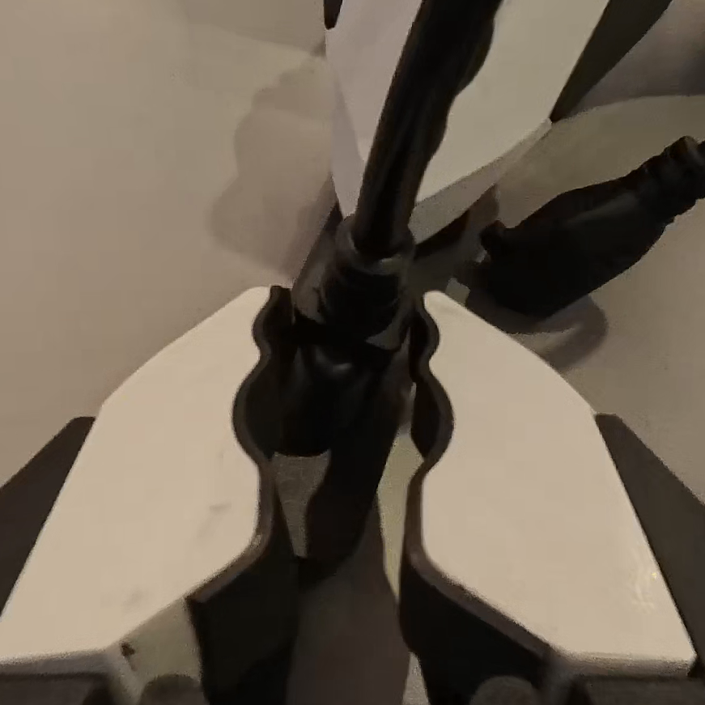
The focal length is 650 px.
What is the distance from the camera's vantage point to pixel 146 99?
0.723 feet

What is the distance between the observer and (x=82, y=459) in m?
0.087

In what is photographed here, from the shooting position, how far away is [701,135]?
27.7cm

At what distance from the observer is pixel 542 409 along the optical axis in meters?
0.095

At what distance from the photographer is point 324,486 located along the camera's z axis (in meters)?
0.171

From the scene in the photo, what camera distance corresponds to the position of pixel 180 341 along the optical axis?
11.0 cm

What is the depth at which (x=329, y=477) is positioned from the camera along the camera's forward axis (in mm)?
172

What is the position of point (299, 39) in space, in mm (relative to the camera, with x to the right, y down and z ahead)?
(-20, -122, 252)

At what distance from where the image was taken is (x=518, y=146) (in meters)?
0.166

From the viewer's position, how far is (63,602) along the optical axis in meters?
0.069
